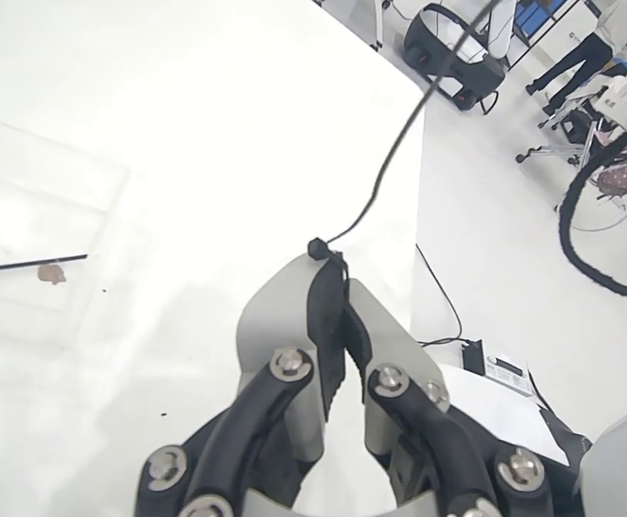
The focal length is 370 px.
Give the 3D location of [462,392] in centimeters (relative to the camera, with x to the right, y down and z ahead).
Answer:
(28.7, 25.7, 67.4)

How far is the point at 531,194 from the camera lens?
7.868 feet

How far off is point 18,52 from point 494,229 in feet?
6.676

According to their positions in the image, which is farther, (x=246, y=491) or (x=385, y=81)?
(x=385, y=81)

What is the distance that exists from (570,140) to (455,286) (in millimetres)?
2728

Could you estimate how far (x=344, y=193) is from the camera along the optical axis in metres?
0.370

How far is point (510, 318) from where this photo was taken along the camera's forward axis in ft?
5.267

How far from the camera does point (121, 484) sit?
0.555 ft

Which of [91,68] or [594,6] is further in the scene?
[594,6]

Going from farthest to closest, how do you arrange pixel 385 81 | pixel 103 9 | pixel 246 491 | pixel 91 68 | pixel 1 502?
pixel 385 81 → pixel 103 9 → pixel 91 68 → pixel 1 502 → pixel 246 491

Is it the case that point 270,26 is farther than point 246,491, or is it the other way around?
point 270,26

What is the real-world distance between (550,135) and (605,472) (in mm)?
3690

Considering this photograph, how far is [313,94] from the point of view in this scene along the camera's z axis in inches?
17.22

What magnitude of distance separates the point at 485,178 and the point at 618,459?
2.093 m

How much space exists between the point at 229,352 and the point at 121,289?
2.87 inches

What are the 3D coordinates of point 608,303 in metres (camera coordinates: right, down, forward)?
(1.880, 0.285, 2.165)

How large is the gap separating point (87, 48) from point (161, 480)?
344mm

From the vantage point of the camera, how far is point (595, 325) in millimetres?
1957

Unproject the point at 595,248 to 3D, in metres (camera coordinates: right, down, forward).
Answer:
(2.093, -0.081, 2.553)

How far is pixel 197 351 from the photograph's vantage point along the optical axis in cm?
22.0

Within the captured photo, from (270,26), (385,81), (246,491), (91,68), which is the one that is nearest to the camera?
(246,491)

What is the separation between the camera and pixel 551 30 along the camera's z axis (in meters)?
3.962

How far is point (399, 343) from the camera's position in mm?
98
